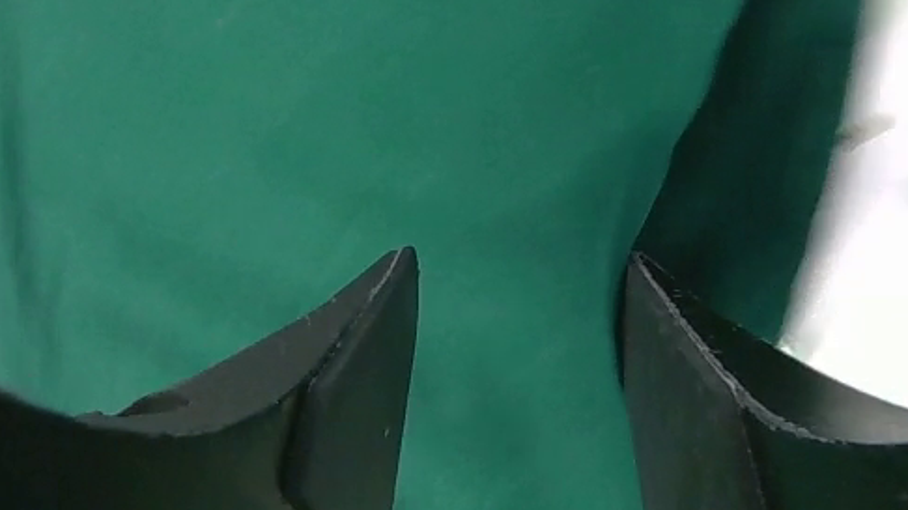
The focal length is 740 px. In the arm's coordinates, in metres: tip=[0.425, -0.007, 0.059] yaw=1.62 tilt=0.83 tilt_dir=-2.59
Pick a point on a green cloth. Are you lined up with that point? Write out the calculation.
Green cloth: pixel (279, 4)
Spot straight below the gripper: (578, 234)
Gap right in the picture ≈ -0.092 m
Gap up in the picture ≈ 0.057 m
Picture right, in the arm's axes = (cos(yaw), sin(yaw)) = (cos(1.62), sin(1.62)) = (-0.049, 0.999)
Picture up, in the arm's axes = (-sin(yaw), cos(yaw)) = (-0.999, -0.049)
Move = gap right × picture right + gap up × picture up = -0.092 × (-0.049, 0.999) + 0.057 × (-0.999, -0.049) = (-0.052, -0.095) m
New position = tip + move = (0.425, -0.007) + (-0.052, -0.095) = (0.373, -0.102) m
Distance to move = √((-0.052)² + (-0.095)²) = 0.108 m
Lined up (within 0.02 m)? 0.108 ≥ 0.02, so no
